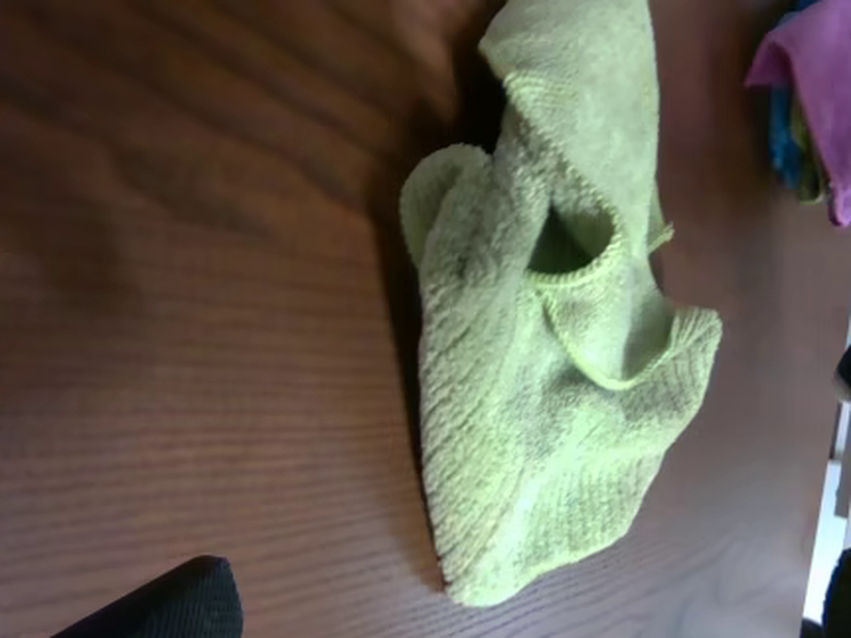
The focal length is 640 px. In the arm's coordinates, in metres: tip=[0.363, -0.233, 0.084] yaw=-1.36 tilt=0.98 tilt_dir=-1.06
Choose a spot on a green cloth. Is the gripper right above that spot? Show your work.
Green cloth: pixel (565, 362)
Spot straight below the gripper: (183, 450)
Error right in the image ≈ 0.134 m
Error up in the image ≈ 0.001 m
Image right, in the arm's axes = (cos(yaw), sin(yaw)) = (cos(-1.36), sin(-1.36)) = (0.209, -0.978)
Image up, in the arm's axes = (-sin(yaw), cos(yaw)) = (0.978, 0.209)
Move = error right × image right + error up × image up = 0.134 × (0.209, -0.978) + 0.001 × (0.978, 0.209) = (0.029, -0.131) m
Target = tip + move = (0.363, -0.233) + (0.029, -0.131) = (0.392, -0.364) m
Distance to move = √(0.029² + (-0.131)²) = 0.134 m
Lined up (within 0.02 m)? 0.134 ≥ 0.02, so no
